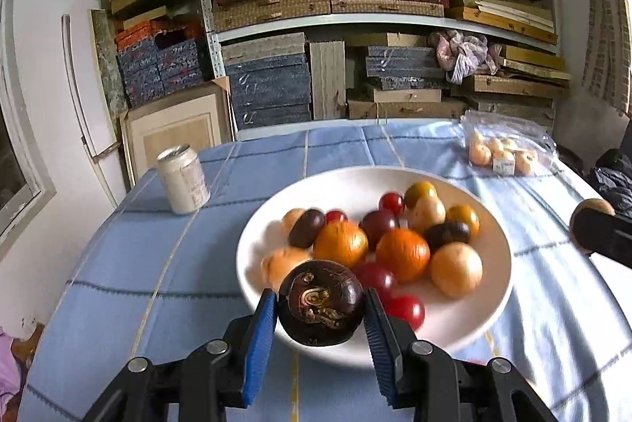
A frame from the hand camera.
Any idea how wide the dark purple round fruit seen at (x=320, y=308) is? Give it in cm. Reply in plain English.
The width across the dark purple round fruit seen at (x=320, y=308) works out to 3.7 centimeters.
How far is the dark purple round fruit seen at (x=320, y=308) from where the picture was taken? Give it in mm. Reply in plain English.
The dark purple round fruit seen at (x=320, y=308) lies at roughly 110 millimeters from the camera.
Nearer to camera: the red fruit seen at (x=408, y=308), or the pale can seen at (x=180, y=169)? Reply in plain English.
Comparing how far the red fruit seen at (x=408, y=308) and the pale can seen at (x=180, y=169) are from the camera, the nearer is the red fruit.
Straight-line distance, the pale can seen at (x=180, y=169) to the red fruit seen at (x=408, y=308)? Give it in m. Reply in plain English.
A straight line from the pale can seen at (x=180, y=169) to the red fruit seen at (x=408, y=308) would be 0.319 meters long.
